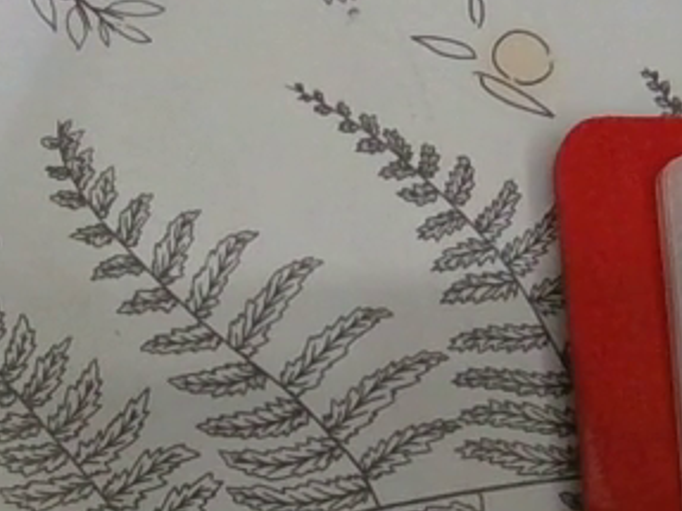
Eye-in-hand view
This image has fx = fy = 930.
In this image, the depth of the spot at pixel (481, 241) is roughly 11.0 centimetres.
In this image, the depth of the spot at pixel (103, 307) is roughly 10.3 centimetres.
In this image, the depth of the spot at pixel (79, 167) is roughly 10.7 centimetres.
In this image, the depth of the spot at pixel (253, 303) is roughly 10.5 centimetres.
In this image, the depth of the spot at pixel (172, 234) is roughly 10.6 centimetres.
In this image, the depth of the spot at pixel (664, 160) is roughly 11.0 centimetres.
